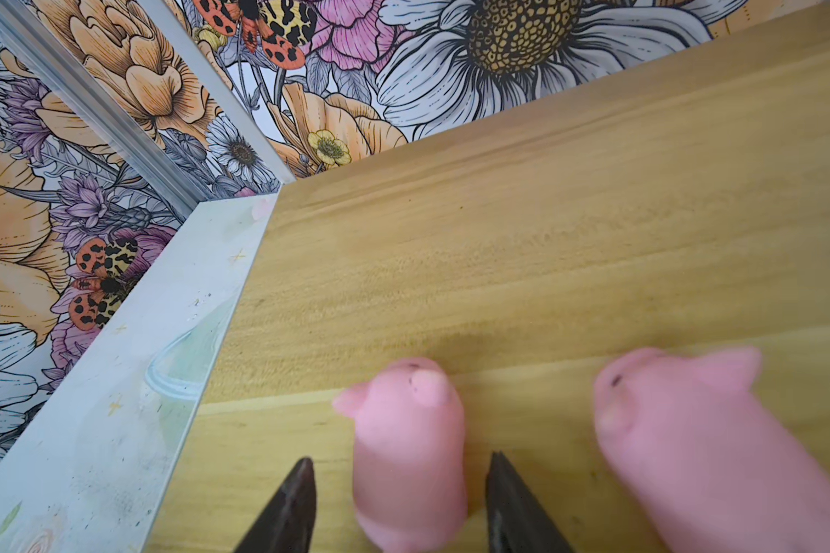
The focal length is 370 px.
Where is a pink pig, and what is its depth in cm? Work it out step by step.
Pixel: (405, 408)
Opposite edges: (352, 475), (462, 452)
Size in pixels = √((462 - 352)² + (475 - 452)²) = 112 px
True size ≈ 2.6 cm
Distance = focal length × true size / size in pixels = 370 × 2.6 / 112 = 8.6 cm
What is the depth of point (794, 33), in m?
0.152
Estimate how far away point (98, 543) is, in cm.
33.4
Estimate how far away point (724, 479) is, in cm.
6.4
